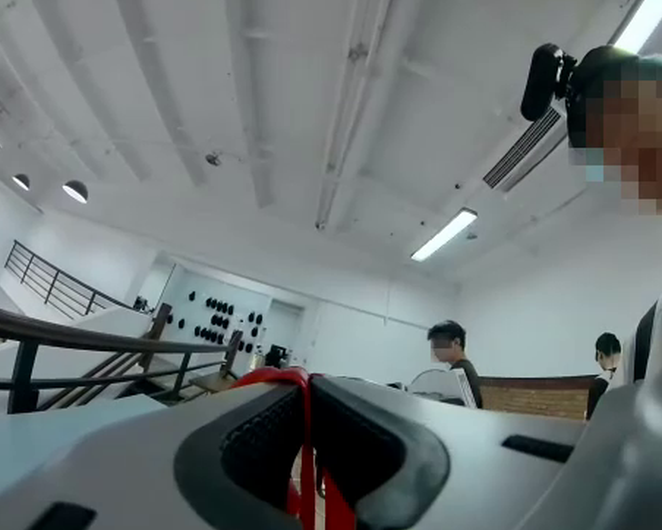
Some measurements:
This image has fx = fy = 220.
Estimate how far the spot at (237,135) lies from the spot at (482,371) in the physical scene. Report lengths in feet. about 18ft
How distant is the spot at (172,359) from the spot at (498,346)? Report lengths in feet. about 19ft
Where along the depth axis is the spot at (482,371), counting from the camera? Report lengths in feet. about 10ft
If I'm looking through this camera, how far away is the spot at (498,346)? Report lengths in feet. about 10ft
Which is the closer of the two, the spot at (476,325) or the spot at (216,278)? the spot at (476,325)
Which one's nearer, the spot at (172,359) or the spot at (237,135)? the spot at (237,135)
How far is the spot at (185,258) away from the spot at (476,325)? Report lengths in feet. about 18ft
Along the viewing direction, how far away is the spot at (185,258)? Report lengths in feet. about 13ft
